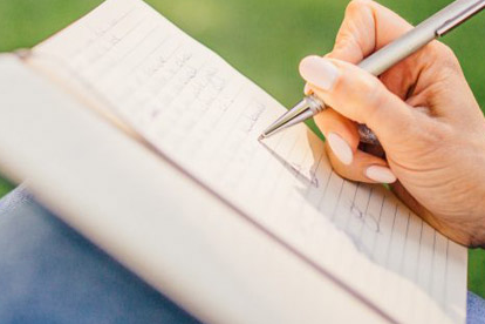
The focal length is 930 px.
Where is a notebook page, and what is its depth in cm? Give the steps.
Position in the image: (264, 171)
Endpoints: (74, 24), (464, 319)
Size in the image = √((464 - 74)² + (319 - 24)²) = 489 px
True size ≈ 18.1 cm
Distance = focal length × true size / size in the image = 930 × 18.1 / 489 = 34.4 cm
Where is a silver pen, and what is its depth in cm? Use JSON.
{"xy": [410, 42], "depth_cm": 40.4}
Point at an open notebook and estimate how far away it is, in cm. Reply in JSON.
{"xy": [214, 202], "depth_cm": 30.5}
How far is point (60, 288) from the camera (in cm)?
31.8
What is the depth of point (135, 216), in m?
0.271
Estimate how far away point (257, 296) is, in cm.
27.1
